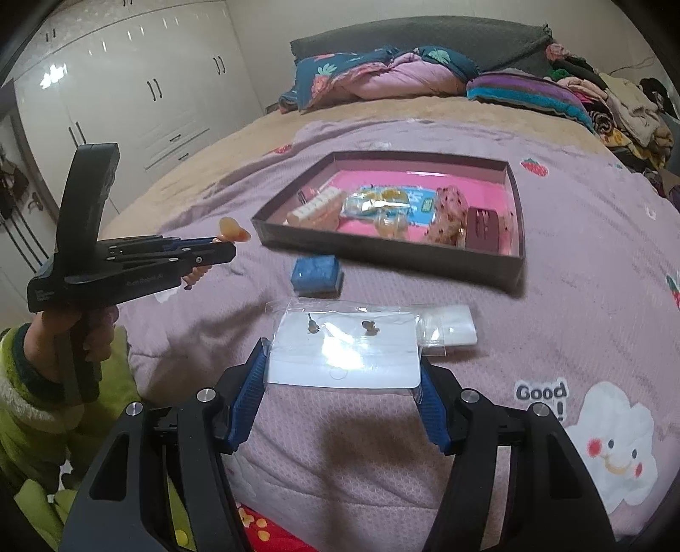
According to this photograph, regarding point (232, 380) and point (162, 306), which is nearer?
point (232, 380)

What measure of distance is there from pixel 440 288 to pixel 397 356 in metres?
0.133

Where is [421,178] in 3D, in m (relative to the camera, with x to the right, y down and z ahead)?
(0.130, -0.157, 0.369)

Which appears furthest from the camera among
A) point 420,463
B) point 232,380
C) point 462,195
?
point 462,195

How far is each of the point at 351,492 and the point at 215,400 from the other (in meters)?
0.133

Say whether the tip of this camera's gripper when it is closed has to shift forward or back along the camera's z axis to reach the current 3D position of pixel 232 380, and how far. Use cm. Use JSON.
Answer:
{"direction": "back", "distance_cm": 4.6}

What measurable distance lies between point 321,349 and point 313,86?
4.775 feet

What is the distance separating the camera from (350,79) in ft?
3.344

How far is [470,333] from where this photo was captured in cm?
17.2

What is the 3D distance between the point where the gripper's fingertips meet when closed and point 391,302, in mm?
103

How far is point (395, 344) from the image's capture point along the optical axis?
0.108 metres

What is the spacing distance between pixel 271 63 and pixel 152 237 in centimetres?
286.9

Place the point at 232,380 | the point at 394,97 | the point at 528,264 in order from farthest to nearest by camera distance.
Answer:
the point at 394,97 → the point at 528,264 → the point at 232,380

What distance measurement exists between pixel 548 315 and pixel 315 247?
0.799 feet

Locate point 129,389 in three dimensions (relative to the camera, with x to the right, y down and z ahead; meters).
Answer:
(-0.242, 0.128, 0.211)

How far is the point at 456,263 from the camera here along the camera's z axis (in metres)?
0.210

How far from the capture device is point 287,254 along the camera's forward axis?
30.1 centimetres

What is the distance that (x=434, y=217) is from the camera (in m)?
0.278

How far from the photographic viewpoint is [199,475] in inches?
1.61

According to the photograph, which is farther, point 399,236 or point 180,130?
point 180,130

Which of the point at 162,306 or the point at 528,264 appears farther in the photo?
the point at 162,306

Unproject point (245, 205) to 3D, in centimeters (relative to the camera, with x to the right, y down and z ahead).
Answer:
(-16.5, -13.2, 43.4)

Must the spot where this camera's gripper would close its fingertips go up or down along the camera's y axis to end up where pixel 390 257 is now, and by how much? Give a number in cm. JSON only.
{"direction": "up", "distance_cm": 5.7}

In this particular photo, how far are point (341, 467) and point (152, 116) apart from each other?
252.0 centimetres

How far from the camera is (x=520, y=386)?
0.142 m

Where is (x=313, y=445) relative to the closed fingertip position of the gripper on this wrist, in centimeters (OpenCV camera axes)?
(-1.7, 7.8, 2.3)

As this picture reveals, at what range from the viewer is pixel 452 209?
0.824 feet
